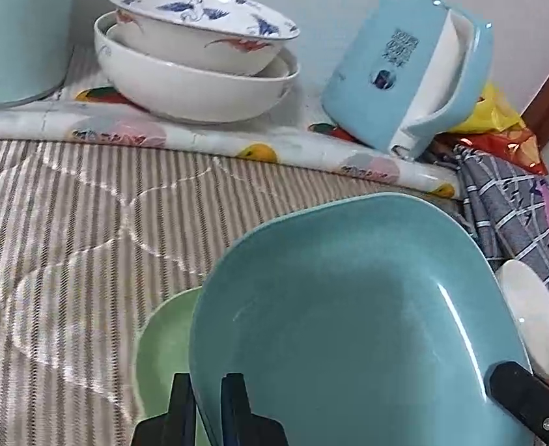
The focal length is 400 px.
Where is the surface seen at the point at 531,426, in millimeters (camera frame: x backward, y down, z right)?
(-126, 77, 113)

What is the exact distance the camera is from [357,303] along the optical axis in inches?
6.30

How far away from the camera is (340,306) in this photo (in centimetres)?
15.7

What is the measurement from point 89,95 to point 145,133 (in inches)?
3.78

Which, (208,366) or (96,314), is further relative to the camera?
(96,314)

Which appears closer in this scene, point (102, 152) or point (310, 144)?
point (102, 152)

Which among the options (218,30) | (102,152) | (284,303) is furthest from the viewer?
(102,152)

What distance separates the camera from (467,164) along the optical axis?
44.3cm

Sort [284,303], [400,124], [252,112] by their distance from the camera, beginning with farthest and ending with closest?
[400,124]
[252,112]
[284,303]

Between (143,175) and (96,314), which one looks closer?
(96,314)

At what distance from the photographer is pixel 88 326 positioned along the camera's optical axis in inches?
8.13

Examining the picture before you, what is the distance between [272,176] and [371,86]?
0.560 ft

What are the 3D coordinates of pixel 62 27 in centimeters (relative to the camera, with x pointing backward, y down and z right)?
(-29.6, -18.7, -18.0)

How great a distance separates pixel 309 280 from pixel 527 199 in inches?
18.82

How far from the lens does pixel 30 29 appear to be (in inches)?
10.30

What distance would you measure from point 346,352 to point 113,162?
235 mm

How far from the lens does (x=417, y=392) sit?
0.15 meters

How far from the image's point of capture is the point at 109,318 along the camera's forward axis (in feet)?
0.71

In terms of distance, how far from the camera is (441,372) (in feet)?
0.53

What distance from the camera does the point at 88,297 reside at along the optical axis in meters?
0.22

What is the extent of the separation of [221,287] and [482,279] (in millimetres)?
117

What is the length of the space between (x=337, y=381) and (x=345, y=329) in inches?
0.83

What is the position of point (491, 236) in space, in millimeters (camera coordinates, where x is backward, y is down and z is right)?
(-428, 6, 260)
